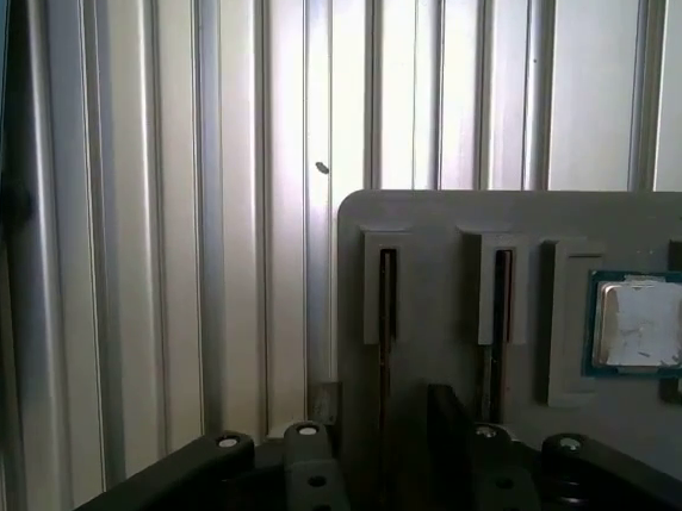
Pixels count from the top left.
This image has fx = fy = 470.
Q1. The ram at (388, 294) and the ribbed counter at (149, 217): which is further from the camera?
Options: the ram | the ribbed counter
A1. the ribbed counter

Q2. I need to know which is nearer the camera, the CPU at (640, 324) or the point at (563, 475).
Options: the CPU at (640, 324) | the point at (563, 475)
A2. the point at (563, 475)

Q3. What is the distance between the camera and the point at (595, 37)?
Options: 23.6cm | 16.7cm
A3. 16.7cm

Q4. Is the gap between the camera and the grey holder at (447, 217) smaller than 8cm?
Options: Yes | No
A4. No

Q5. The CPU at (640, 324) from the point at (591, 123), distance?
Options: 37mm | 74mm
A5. 74mm

